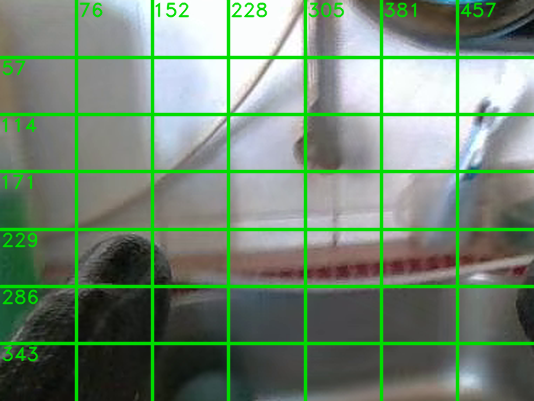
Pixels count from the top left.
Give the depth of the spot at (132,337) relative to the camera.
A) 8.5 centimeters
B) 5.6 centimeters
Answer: A)
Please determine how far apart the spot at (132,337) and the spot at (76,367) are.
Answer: 1.8 centimeters
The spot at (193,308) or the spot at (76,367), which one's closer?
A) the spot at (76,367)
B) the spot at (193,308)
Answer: A)
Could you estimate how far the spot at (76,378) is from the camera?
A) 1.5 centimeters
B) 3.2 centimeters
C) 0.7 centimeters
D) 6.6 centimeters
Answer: D)
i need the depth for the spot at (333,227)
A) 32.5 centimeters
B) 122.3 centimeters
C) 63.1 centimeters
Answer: C)
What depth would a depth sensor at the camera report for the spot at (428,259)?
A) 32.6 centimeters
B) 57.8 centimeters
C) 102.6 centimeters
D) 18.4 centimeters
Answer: B)
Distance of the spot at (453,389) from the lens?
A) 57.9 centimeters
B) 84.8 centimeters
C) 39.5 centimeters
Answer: A)
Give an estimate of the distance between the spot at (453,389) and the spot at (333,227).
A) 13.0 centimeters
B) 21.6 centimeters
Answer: B)
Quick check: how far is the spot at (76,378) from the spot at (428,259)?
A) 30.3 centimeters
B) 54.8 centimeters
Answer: B)
